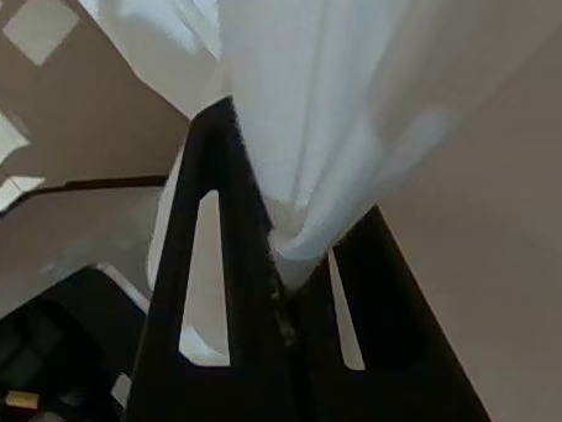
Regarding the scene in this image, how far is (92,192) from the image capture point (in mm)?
701

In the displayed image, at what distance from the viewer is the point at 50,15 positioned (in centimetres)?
95.7

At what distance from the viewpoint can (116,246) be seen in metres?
0.674

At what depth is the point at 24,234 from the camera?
69.5 cm

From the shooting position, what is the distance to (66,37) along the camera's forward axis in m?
0.952

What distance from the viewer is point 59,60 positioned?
953 mm

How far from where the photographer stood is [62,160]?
952mm

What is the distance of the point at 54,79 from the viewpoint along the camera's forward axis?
955mm

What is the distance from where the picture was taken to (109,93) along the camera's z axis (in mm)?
940
